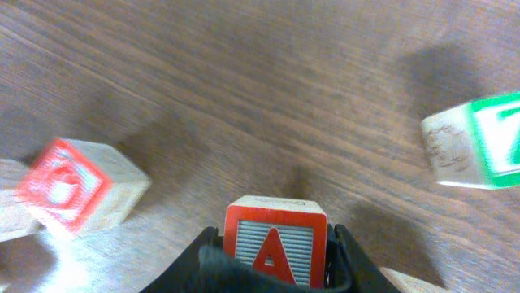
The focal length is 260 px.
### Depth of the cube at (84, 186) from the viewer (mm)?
Roughly 107 millimetres

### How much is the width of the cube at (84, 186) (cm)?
Roughly 4.6 centimetres

